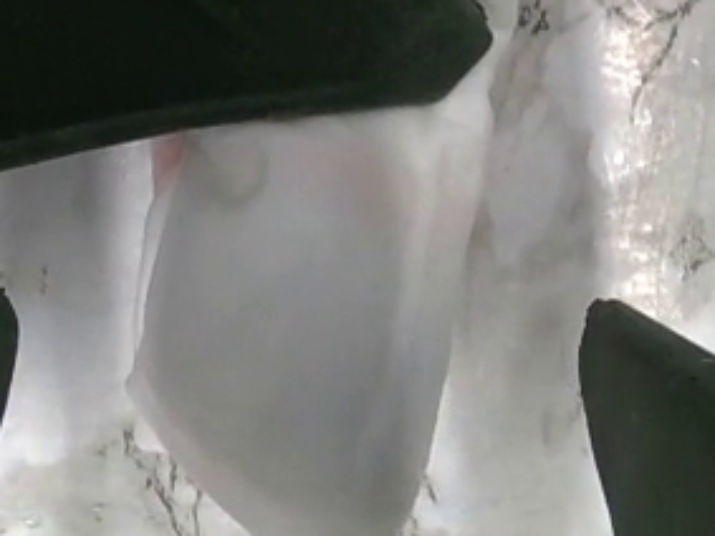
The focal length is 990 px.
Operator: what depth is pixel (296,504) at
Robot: I'd estimate 6.0 in.
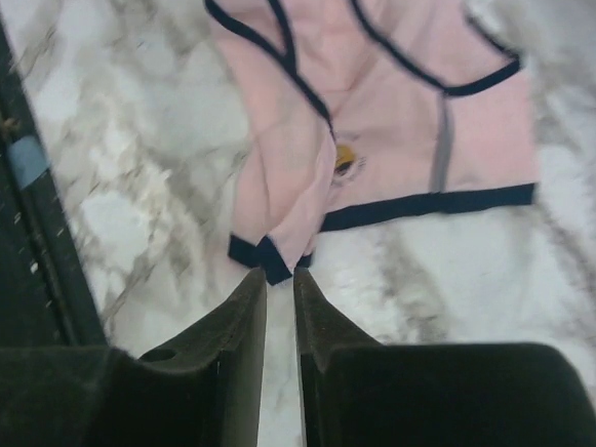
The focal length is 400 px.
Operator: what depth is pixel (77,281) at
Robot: I'd estimate 10.7 in.
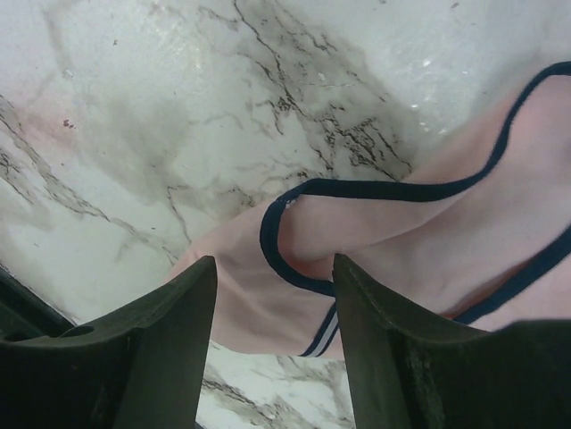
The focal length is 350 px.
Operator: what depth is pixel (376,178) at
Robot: I'd estimate 5.8 in.
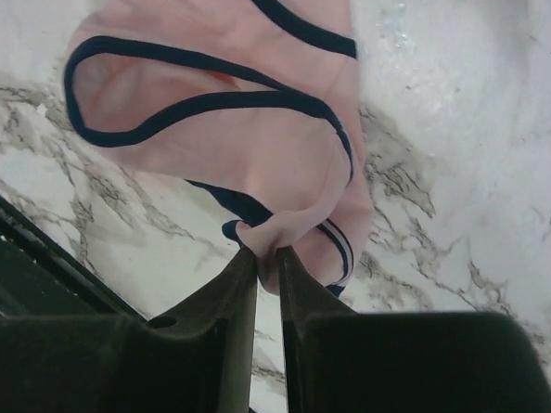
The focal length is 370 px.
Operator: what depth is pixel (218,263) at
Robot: I'd estimate 9.6 in.
